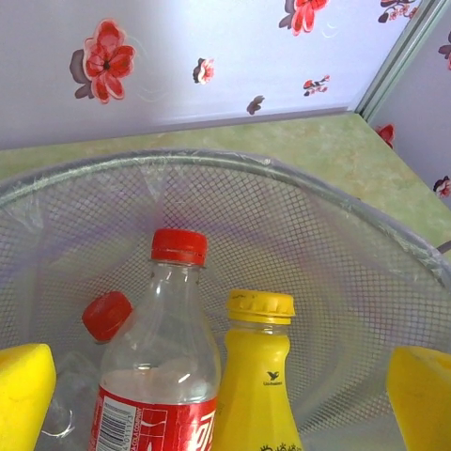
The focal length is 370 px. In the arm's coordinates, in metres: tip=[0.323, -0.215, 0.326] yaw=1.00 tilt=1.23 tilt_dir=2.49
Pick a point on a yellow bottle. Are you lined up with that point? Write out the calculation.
Yellow bottle: pixel (258, 385)
Spot straight below the gripper: (166, 428)
Offset right in the picture ≈ 0.051 m
Offset up in the picture ≈ 0.029 m
Picture right, in the arm's axes = (cos(yaw), sin(yaw)) = (cos(1.00), sin(1.00)) = (0.540, 0.841)
Picture up, in the arm's axes = (-sin(yaw), cos(yaw)) = (-0.841, 0.540)
Move = offset right × picture right + offset up × picture up = 0.051 × (0.540, 0.841) + 0.029 × (-0.841, 0.540) = (0.003, 0.059) m
Target = tip + move = (0.323, -0.215) + (0.003, 0.059) = (0.326, -0.156) m
Distance to move = √(0.003² + 0.059²) = 0.059 m
Lined up (within 0.02 m)? 0.059 ≥ 0.02, so no
